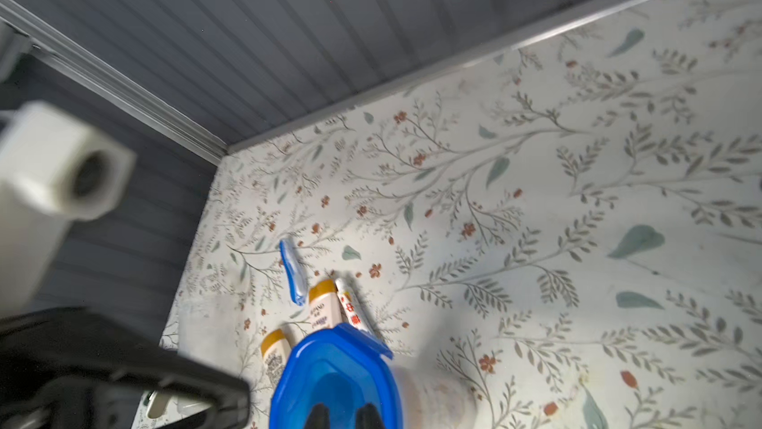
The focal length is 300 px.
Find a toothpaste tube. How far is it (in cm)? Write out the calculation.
Position in the image: (297, 283)
Edge pixels: (287, 241), (302, 305)
Span in the image = sqrt((302 - 287)**2 + (305 - 241)**2) = 66 px
Physical span ~ 9.8 cm
Distance from the camera = focal length * physical span / span in the image = 300 * 9.8 / 66 = 44.5 cm
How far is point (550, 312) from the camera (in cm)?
23.5
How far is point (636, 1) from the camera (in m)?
0.272
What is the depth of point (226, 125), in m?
0.695
